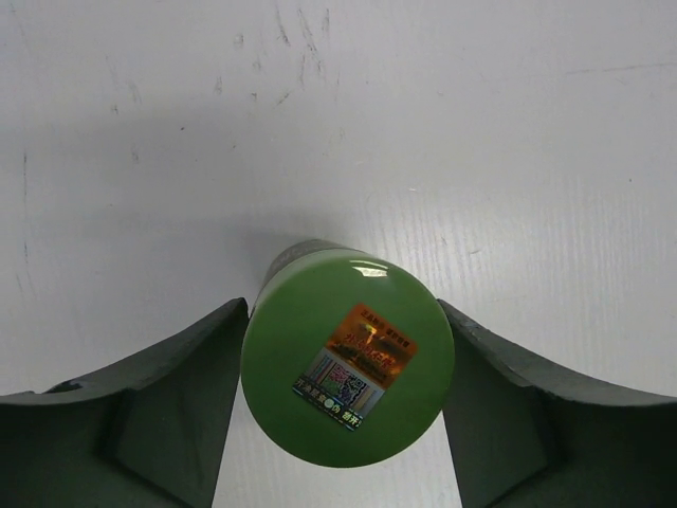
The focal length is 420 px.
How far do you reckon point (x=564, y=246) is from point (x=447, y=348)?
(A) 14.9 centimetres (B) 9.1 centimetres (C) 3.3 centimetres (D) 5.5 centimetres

A

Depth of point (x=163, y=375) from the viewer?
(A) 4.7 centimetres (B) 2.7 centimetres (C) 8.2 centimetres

C

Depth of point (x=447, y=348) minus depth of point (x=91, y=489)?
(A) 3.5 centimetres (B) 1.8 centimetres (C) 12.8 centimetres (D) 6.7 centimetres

A

